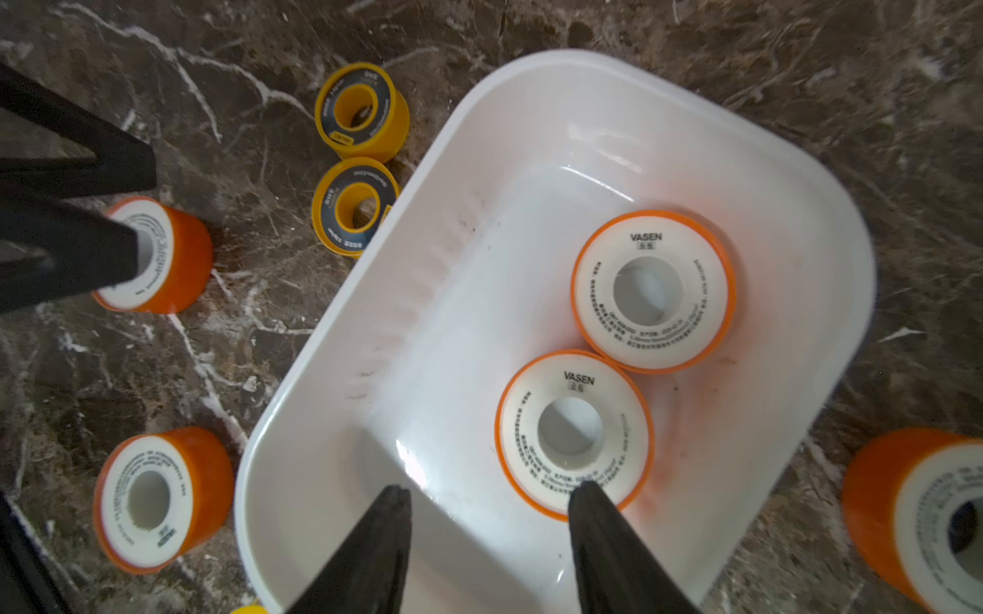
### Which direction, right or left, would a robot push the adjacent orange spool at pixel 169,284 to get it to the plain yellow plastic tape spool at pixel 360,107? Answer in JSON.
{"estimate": "right"}

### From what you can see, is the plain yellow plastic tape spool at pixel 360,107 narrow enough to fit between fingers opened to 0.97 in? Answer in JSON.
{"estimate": false}

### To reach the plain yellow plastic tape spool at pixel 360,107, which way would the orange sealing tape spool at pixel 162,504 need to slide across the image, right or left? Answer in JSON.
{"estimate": "right"}

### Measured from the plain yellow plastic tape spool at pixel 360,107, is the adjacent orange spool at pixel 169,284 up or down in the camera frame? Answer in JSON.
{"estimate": "down"}

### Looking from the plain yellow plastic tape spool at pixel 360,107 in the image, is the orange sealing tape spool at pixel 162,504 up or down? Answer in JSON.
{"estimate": "down"}

